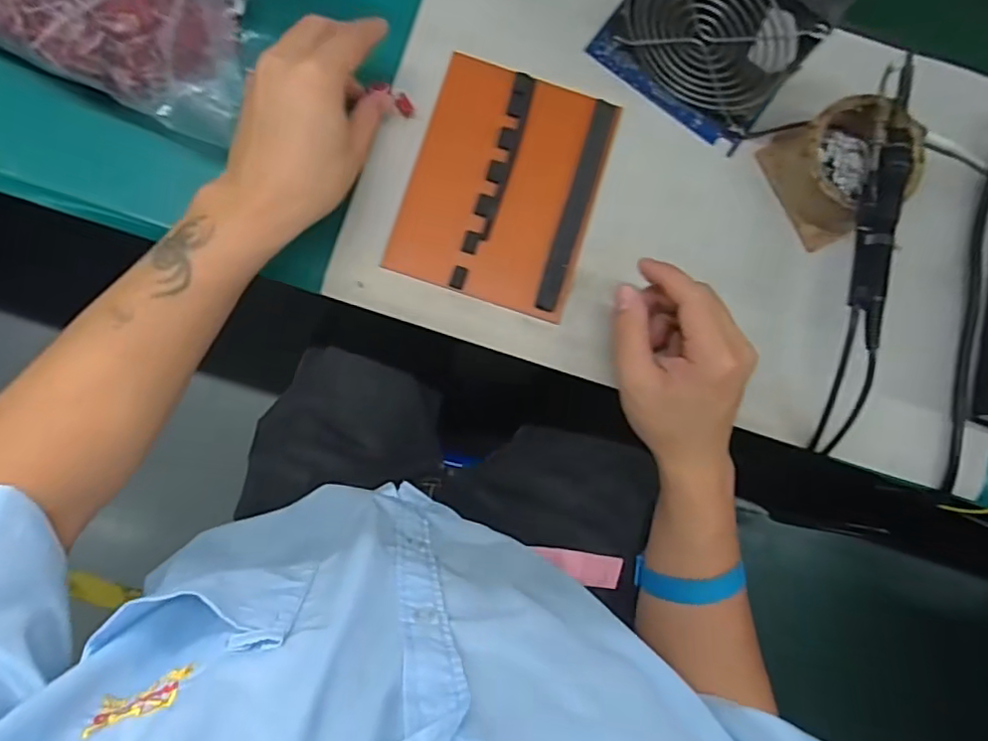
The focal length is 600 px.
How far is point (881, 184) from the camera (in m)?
0.385
